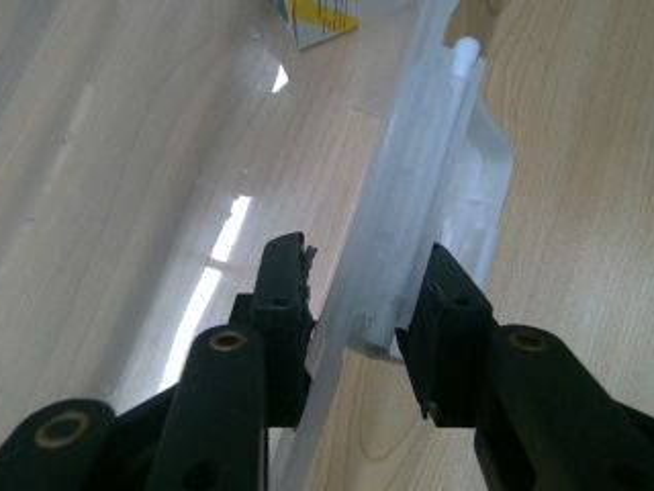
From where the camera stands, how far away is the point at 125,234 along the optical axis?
18.1cm

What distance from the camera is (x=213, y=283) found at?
0.179m

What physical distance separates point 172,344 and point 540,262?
15.3 centimetres

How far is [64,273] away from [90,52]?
10.0 cm

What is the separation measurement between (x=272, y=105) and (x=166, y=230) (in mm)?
70

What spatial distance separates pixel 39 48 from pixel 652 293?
284 mm

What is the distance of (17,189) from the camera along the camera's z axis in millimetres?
183

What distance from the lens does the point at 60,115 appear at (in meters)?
0.189

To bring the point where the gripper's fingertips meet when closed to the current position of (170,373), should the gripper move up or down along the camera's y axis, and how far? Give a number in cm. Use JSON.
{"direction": "down", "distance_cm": 4.3}

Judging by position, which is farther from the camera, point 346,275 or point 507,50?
point 507,50

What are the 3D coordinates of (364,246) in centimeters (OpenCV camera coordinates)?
(0.6, 0.0, 7.8)

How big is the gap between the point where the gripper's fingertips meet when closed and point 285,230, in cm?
7.4

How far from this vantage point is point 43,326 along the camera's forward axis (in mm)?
174

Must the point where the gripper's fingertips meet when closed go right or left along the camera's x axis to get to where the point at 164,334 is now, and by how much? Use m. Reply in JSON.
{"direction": "left", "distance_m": 0.069}

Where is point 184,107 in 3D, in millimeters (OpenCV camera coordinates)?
(-62, -60, 191)

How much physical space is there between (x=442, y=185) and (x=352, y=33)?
5.78 inches

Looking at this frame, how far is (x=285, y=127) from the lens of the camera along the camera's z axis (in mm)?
190

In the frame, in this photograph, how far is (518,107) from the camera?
196 millimetres

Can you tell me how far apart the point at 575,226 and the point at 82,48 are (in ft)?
0.749

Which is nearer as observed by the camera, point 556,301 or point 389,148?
point 389,148

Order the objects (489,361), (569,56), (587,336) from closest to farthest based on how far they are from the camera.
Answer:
1. (489,361)
2. (587,336)
3. (569,56)

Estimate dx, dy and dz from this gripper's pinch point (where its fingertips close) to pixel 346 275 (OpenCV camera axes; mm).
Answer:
(-1, -2, -36)

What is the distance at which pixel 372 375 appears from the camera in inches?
6.91

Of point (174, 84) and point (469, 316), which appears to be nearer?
point (469, 316)

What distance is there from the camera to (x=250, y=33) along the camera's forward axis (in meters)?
0.197

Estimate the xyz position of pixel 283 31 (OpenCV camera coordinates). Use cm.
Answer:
(-2.0, -9.6, 19.8)

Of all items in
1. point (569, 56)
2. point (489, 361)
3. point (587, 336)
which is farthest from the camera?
point (569, 56)
